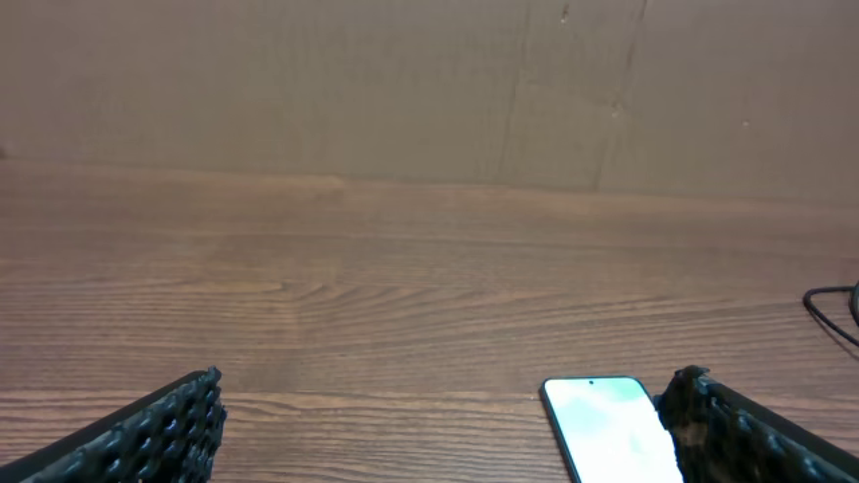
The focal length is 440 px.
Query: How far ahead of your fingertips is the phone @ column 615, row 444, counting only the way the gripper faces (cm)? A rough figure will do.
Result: 12cm
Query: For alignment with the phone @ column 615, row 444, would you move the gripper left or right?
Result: right
